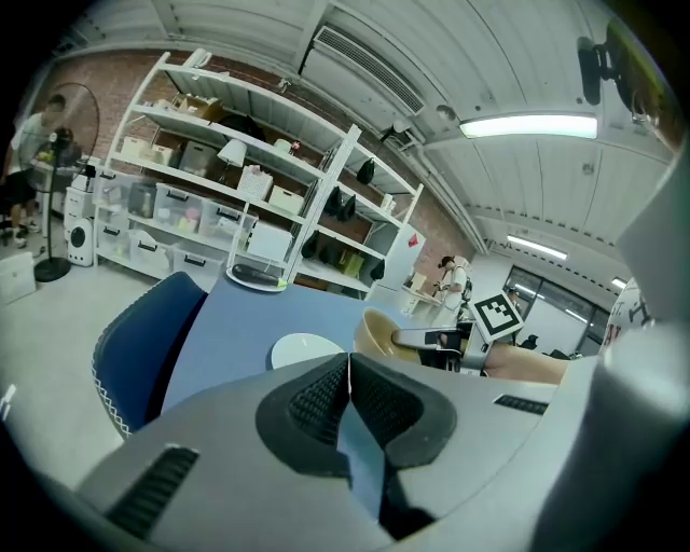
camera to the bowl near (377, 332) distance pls I'd say 0.25 meters.
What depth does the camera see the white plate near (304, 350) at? Depth: 0.29 meters.
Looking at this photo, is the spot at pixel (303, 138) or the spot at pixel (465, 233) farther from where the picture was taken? The spot at pixel (465, 233) is deeper.
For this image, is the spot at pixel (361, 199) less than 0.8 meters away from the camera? no
